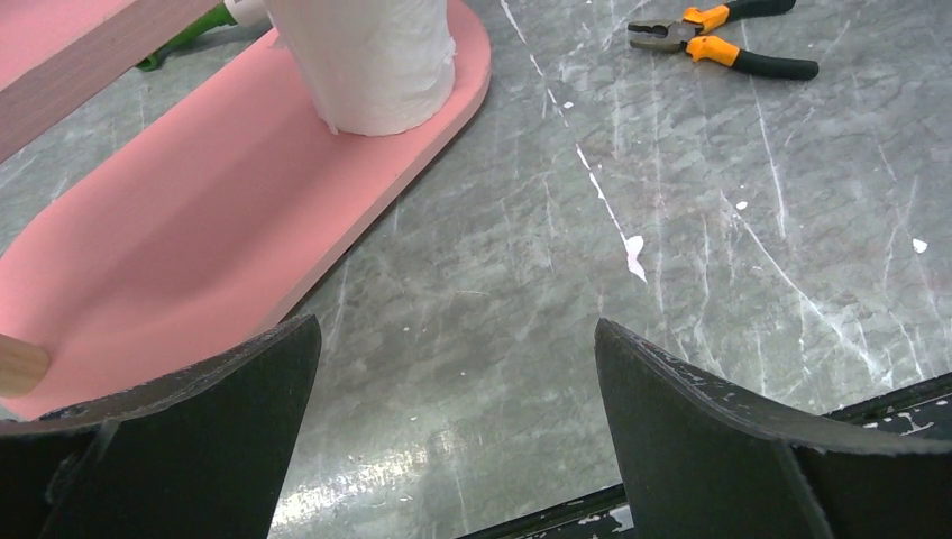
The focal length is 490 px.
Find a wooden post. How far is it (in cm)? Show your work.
Pixel: (25, 359)
Endpoints: (24, 341), (24, 393)
Size in pixels = 393 - 341 = 52 px
True size ≈ 2.8 cm
Distance = focal length * true size / size in pixels = 490 * 2.8 / 52 = 26.4 cm
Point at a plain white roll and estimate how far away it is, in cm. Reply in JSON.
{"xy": [372, 47], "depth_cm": 26.7}
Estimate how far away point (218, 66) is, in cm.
40.5
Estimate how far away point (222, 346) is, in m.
0.267
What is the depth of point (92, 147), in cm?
37.6
